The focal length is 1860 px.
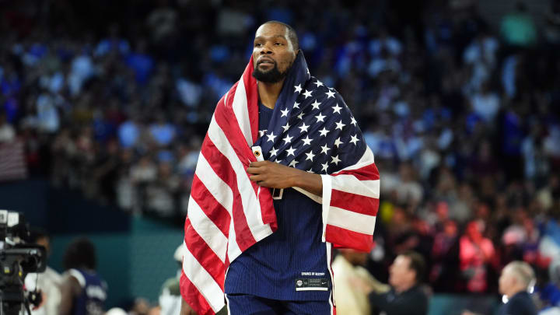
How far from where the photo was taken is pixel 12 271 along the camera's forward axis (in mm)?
10578

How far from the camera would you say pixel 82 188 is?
89.7 feet

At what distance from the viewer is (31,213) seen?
89.6 ft

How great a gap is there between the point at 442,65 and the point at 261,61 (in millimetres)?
27579

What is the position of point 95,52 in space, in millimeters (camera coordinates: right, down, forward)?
(-3269, -1858, 32969)

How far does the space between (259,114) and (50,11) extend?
27.2 metres

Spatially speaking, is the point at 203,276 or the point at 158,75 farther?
the point at 158,75

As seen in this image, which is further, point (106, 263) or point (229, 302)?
point (106, 263)

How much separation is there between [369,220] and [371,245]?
0.19 m

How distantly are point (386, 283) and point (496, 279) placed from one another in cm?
233

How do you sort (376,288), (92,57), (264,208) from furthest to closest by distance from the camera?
(92,57)
(376,288)
(264,208)

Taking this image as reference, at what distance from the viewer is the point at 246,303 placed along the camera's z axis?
8125 millimetres

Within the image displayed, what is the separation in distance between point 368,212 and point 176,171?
61.8 ft

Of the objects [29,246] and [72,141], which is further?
[72,141]

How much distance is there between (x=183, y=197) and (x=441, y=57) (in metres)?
11.0

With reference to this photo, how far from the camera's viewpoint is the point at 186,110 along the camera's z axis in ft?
103

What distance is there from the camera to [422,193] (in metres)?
28.5

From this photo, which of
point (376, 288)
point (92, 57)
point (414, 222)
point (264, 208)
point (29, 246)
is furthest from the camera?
point (92, 57)

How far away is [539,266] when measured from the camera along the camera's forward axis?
79.1 feet

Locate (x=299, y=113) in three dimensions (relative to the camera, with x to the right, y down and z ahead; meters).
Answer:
(0.09, -0.20, 8.57)

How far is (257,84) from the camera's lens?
29.1 feet

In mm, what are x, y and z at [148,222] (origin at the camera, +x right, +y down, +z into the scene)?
(-1880, 920, 26562)

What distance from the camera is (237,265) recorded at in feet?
27.4
